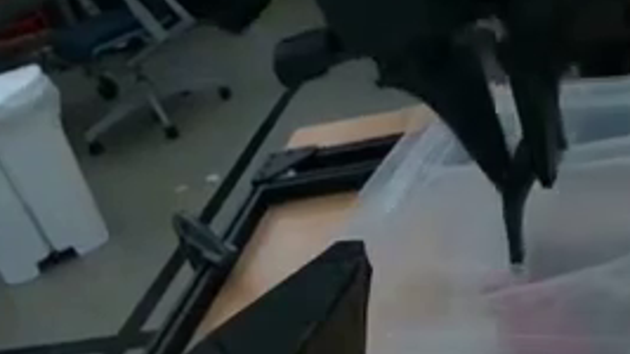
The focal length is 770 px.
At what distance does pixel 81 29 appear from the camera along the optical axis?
357.3cm

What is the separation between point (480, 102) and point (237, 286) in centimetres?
40.6

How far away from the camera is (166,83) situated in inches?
160.92

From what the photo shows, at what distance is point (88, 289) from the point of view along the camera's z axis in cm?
250.3

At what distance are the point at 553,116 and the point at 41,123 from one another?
7.901 feet

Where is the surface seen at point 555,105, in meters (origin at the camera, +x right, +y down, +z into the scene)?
(0.103, -0.031, 0.314)

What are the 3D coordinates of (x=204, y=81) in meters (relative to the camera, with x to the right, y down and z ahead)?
(-0.538, -0.485, 3.979)

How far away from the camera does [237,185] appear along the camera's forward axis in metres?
2.828

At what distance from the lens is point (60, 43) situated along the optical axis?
11.744ft

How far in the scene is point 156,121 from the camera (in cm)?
366.8

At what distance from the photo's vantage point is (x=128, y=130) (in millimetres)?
3705

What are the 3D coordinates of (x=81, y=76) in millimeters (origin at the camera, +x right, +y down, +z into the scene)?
(-1186, -527, 4197)

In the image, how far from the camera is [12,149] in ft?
8.234

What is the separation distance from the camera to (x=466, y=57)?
0.313 meters
